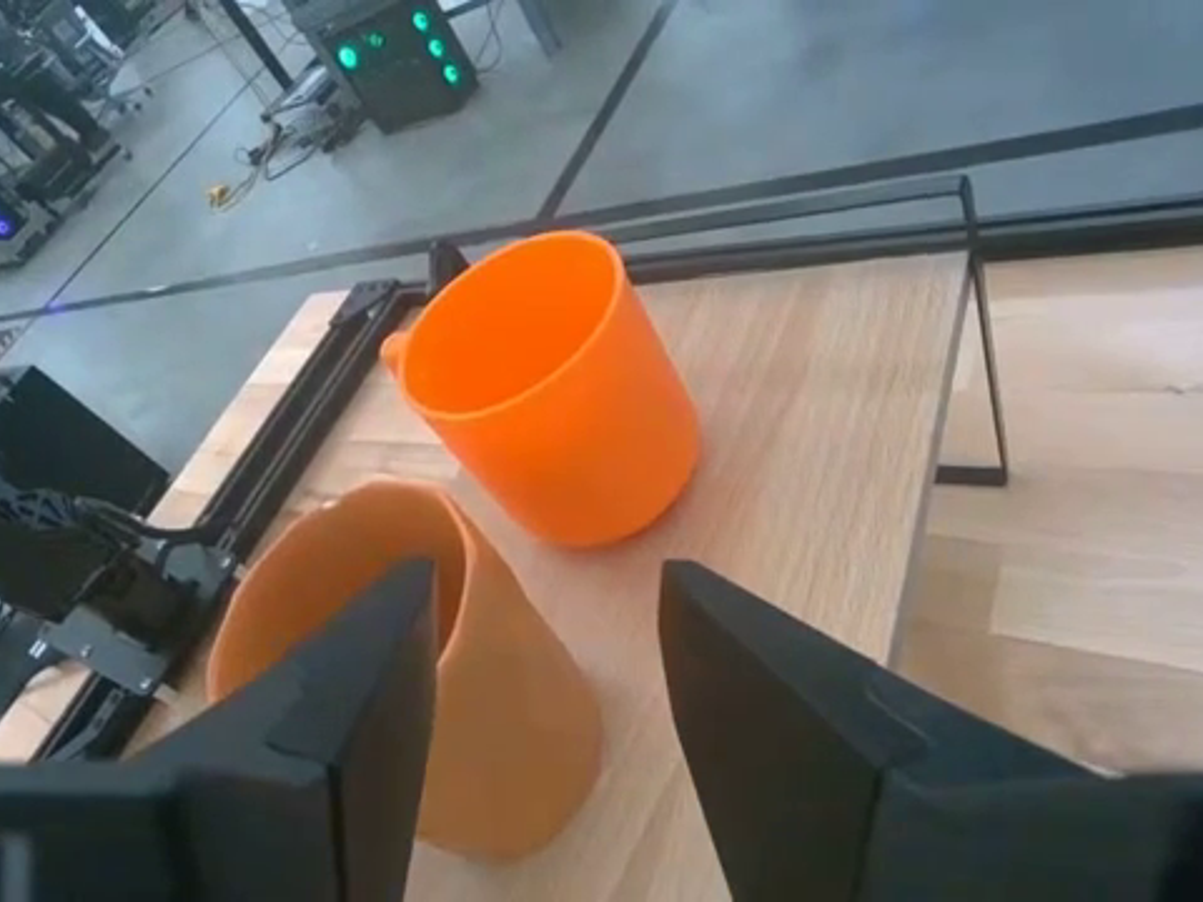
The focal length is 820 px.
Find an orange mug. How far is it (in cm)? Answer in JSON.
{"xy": [547, 412], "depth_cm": 25.7}
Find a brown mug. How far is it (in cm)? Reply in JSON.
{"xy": [517, 722], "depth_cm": 21.8}
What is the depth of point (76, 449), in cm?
245.4
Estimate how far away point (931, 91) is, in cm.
213.8
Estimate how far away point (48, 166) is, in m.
5.33
